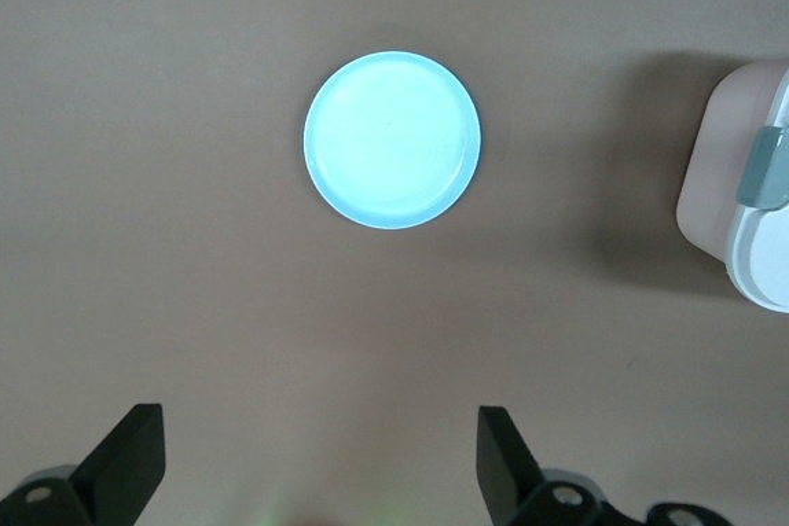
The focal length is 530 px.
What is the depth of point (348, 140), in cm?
57.1
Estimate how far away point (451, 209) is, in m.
0.593
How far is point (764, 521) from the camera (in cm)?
69.0
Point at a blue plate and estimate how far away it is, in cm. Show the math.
Position in the image: (393, 127)
Opposite edges: (304, 140), (480, 140)
Size in pixels = 480 - 304 = 176 px
Physical size: about 18.5 cm
Depth = focal length * physical size / size in pixels = 530 * 18.5 / 176 = 55.7 cm
